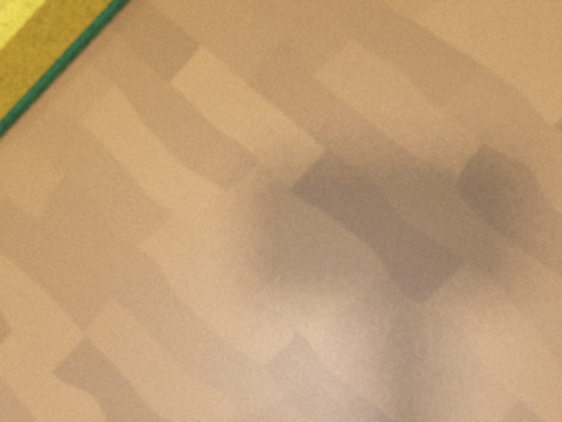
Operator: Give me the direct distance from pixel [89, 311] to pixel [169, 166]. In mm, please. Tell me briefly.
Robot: roughly 45 millimeters
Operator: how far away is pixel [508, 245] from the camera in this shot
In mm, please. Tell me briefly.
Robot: 190 millimeters, roughly.
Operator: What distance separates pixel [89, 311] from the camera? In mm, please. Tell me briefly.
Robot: Around 199 millimeters.
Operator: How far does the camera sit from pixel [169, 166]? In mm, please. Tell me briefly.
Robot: Approximately 203 millimeters.
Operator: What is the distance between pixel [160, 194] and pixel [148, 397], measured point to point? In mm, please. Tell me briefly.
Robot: Around 55 millimeters, point to point.
